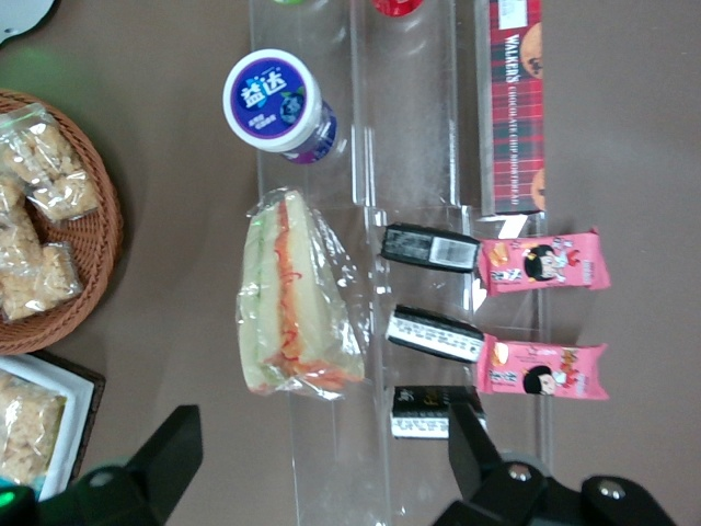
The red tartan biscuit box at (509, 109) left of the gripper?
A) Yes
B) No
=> B)
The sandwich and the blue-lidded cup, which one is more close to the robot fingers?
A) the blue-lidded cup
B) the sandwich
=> B)
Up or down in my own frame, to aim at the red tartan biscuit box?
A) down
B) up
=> B)
